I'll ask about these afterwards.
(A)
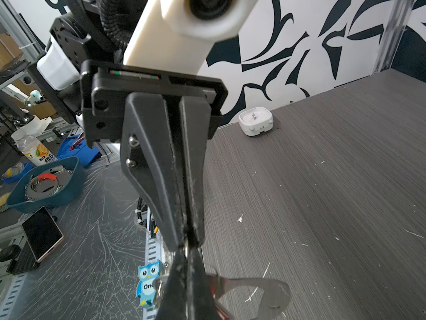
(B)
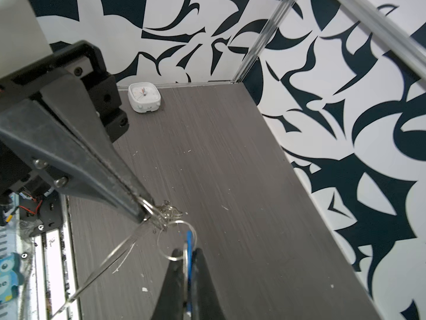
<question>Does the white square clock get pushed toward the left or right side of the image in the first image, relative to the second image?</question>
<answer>right</answer>
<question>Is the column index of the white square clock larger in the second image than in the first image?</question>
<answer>no</answer>
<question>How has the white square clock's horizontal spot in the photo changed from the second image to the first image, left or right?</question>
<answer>right</answer>
